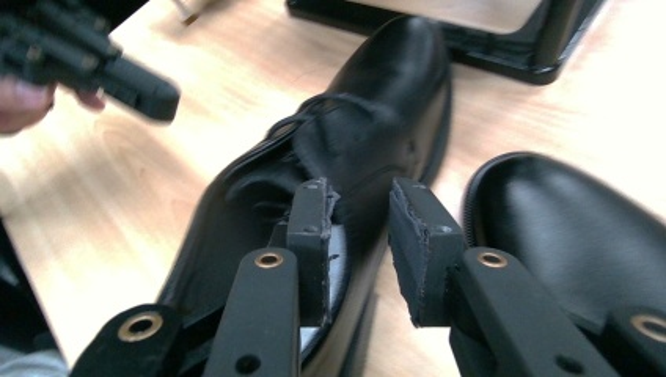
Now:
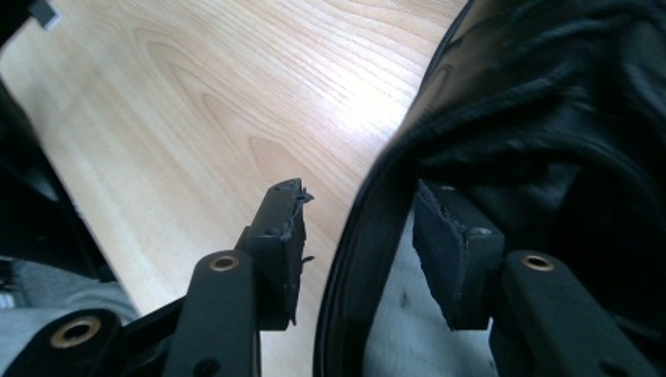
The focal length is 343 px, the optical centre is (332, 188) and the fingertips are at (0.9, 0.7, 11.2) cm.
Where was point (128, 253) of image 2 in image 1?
[63, 301]
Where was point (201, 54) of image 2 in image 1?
[143, 137]
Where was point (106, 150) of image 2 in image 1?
[57, 217]
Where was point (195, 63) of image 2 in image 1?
[137, 145]
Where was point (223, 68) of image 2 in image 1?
[159, 148]
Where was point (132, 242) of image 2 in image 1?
[69, 292]
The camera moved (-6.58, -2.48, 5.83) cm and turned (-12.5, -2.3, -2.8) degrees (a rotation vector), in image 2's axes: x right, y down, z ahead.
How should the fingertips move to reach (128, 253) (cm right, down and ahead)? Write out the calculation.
In image 1: (63, 301)
Lens distortion: small
Without the rotation = (63, 301) rotated by (12.5, 2.3, 2.8) degrees = (92, 209)
Disparity in y = 209 − 253 = -44 px
Pixels from centre = 209 − 188 = 21 px
Depth = (focal length × move down − pixels from centre × move ahead) ÷ disparity = (343 × (-2.48) − 21 × 5.83) ÷ (-44) = (-850.64 − 122.43) ÷ (-44) = -973.07 ÷ (-44) = 22.1 cm
Right of the camera ≈ -13.3 cm
Down from the camera ≈ 4.3 cm
From the fingertips = (right, down, depth) − fingertips = (-13.3, 4.3, 22.1) − (0.9, 0.7, 11.2) = (-14.2, 3.6, 10.9) cm
Between the fingers? no
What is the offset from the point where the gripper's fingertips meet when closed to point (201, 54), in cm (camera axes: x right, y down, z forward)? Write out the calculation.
In image 1: (143, 137)
Lens distortion: small
Without the rotation = (143, 137) rotated by (12.5, 2.3, 2.8) degrees = (154, 49)
Disparity in x = 154 − 201 = -47 px
Pixels from centre = 154 − 332 = -178 px
Depth = (focal length × move right − pixels from centre × move ahead) ÷ disparity = (343 × (-6.58) − (-178) × 5.83) ÷ (-47) = (-2256.94 − (-1037.74)) ÷ (-47) = -1219.2 ÷ (-47) = 25.9 cm
Right of the camera = (x − centre x) × depth ÷ focal length = (201 − 332) × 25.9 ÷ 343 = -9.9 cm
Down from the camera = (y − centre y) × depth ÷ focal length = (54 − 188) × 25.9 ÷ 343 = -10.1 cm
From the fingertips = (right, down, depth) − fingertips = (-9.9, -10.1, 25.9) − (0.9, 0.7, 11.2) = (-10.8, -10.8, 14.7) cm
Between the fingers? no
